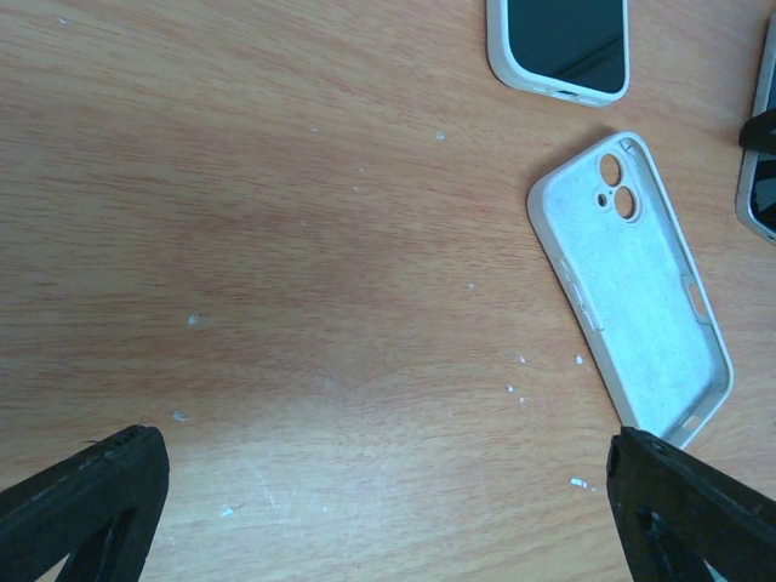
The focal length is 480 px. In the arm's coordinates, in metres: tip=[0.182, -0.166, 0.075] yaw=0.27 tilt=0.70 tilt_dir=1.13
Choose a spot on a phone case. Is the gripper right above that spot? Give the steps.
Phone case: pixel (637, 291)
Spot straight below the gripper: (286, 400)
Gap right in the image ≈ 0.171 m
Gap up in the image ≈ 0.041 m
Image right, in the arm's axes = (cos(yaw), sin(yaw)) = (cos(0.27), sin(0.27)) = (0.964, 0.267)
Image up, in the arm's axes = (-sin(yaw), cos(yaw)) = (-0.267, 0.964)
Move = gap right × image right + gap up × image up = 0.171 × (0.964, 0.267) + 0.041 × (-0.267, 0.964) = (0.154, 0.085) m
Target = tip + move = (0.182, -0.166) + (0.154, 0.085) = (0.336, -0.081) m
Distance to move = √(0.154² + 0.085²) = 0.176 m
Lined up (within 0.02 m)? 0.176 ≥ 0.02, so no
